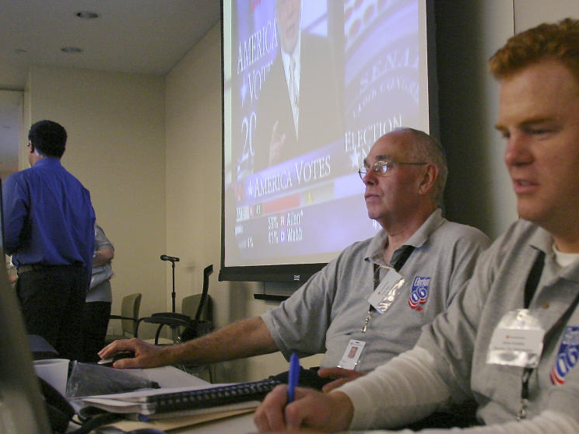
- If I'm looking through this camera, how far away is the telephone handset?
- 1.70 m
